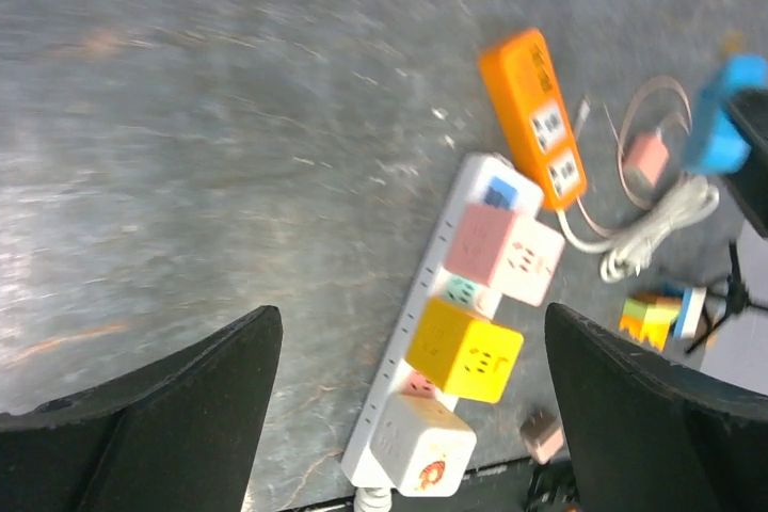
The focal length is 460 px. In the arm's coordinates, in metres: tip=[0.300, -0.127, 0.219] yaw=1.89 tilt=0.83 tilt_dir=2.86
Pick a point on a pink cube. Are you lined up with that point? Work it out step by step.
Pink cube: at (505, 250)
Spot straight below the gripper: (256, 226)
Offset right in the image ≈ 0.152 m
Offset up in the image ≈ -0.019 m
Image right, in the arm's axes = (cos(yaw), sin(yaw)) = (cos(1.89), sin(1.89)) = (-0.314, 0.949)
Image up, in the arm's axes = (-sin(yaw), cos(yaw)) = (-0.949, -0.314)
Move = offset right * image right + offset up * image up = 0.152 * (-0.314, 0.949) + (-0.019) * (-0.949, -0.314) = (-0.030, 0.150) m
New position = tip + move = (0.300, -0.127) + (-0.030, 0.150) = (0.270, 0.023) m
Distance to move = sqrt((-0.030)^2 + 0.150^2) = 0.153 m
Lined up (within 0.02 m)? 0.153 >= 0.02, so no
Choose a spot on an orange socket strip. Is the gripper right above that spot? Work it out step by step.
Orange socket strip: at (514, 64)
Spot straight below the gripper: (256, 226)
Offset right in the image ≈ 0.204 m
Offset up in the image ≈ 0.119 m
Image right, in the arm's axes = (cos(yaw), sin(yaw)) = (cos(1.89), sin(1.89)) = (-0.314, 0.949)
Image up, in the arm's axes = (-sin(yaw), cos(yaw)) = (-0.949, -0.314)
Move = offset right * image right + offset up * image up = 0.204 * (-0.314, 0.949) + 0.119 * (-0.949, -0.314) = (-0.177, 0.156) m
New position = tip + move = (0.300, -0.127) + (-0.177, 0.156) = (0.123, 0.029) m
Distance to move = sqrt((-0.177)^2 + 0.156^2) = 0.236 m
Lined up (within 0.02 m)? 0.236 >= 0.02, so no
